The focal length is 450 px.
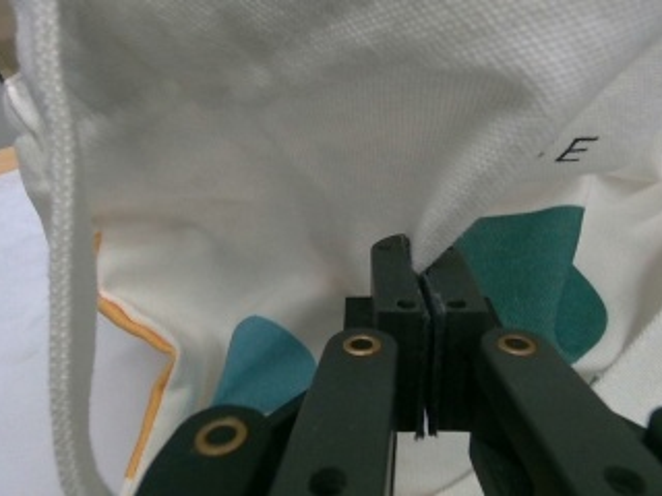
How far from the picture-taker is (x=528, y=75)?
82 mm

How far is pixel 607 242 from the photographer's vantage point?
25.9cm

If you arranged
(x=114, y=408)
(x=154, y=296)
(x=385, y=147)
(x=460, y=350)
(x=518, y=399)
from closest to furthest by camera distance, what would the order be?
(x=518, y=399), (x=460, y=350), (x=385, y=147), (x=154, y=296), (x=114, y=408)

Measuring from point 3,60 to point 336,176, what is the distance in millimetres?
1421

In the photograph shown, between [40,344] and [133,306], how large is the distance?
0.106 metres

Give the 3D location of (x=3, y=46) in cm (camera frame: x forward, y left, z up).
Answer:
(117.9, 81.6, 50.4)

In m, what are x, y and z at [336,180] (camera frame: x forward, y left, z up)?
(0.129, -0.002, 0.019)

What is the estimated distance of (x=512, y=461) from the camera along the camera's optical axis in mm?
63

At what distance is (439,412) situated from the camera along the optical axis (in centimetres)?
8.2

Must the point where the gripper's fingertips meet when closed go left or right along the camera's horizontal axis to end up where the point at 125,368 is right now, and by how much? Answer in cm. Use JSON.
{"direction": "left", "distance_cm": 12.6}

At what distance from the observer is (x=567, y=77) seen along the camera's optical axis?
3.24 inches

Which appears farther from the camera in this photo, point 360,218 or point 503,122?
point 360,218

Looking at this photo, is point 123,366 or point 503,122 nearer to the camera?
point 503,122

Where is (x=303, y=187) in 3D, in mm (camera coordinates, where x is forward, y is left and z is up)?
(139, 8, 19)

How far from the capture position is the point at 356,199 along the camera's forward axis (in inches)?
5.16

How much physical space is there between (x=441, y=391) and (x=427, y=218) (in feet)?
0.153

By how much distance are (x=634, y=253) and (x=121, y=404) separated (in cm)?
29.4

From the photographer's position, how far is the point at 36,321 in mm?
276

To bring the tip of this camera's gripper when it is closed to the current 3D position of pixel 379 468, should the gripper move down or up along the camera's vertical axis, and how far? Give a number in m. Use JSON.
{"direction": "down", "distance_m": 0.017}

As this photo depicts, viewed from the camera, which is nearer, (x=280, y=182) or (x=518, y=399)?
(x=518, y=399)

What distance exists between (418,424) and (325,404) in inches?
1.22

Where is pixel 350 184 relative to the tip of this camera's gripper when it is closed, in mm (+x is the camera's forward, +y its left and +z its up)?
(14, 12, 25)

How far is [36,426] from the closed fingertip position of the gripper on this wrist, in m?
0.212

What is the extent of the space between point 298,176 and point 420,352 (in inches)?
2.87

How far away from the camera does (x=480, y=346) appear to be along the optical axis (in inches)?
2.82

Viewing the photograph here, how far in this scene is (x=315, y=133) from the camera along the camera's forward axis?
11.7 cm

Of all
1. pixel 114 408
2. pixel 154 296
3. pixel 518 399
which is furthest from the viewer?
pixel 114 408
